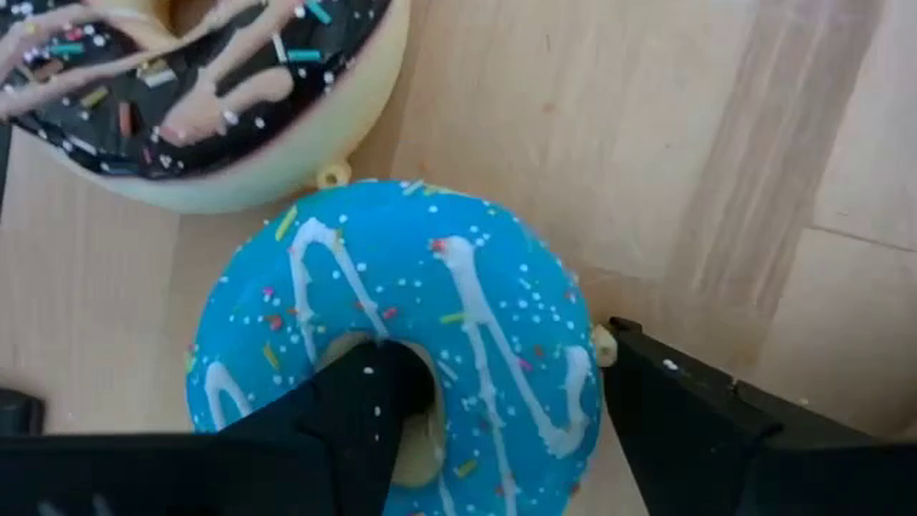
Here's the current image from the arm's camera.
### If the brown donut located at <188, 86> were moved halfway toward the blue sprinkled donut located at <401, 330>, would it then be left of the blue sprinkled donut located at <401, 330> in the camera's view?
yes

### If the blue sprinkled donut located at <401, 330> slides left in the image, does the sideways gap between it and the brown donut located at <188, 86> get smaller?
yes

